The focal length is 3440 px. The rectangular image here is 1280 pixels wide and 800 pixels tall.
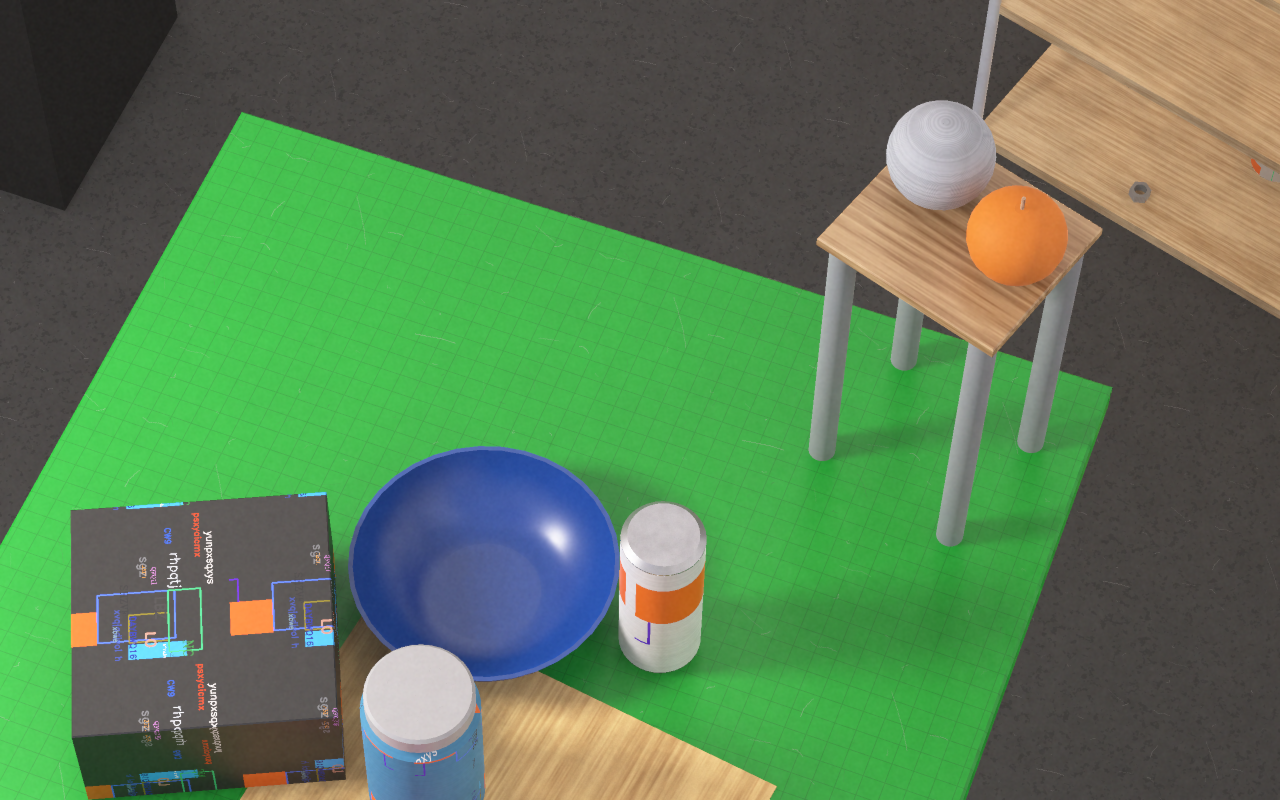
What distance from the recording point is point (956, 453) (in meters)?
2.176

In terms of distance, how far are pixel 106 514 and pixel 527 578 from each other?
0.277 metres

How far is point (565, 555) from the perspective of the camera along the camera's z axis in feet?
7.374

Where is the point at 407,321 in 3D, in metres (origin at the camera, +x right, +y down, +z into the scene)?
(-0.159, -0.054, 2.359)

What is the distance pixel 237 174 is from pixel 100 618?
41.9 centimetres

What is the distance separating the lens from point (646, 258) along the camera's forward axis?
239.1 cm

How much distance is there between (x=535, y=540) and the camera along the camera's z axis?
2.259 meters

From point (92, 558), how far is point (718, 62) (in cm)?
160.6

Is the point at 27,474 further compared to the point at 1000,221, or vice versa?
the point at 27,474

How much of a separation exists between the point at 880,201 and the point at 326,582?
1.371 feet

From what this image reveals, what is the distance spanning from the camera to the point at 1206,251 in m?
3.495

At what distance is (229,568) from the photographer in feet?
7.061

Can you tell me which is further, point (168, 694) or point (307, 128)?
point (307, 128)

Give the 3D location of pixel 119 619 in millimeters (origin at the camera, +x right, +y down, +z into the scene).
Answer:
(-322, 136, 2131)

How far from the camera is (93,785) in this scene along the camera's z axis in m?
2.142

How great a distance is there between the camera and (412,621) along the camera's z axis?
7.290ft

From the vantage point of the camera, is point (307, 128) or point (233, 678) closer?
point (233, 678)

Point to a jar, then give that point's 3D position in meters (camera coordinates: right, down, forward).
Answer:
[422,727], at (-0.129, 0.194, 2.041)

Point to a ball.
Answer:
(941,155)
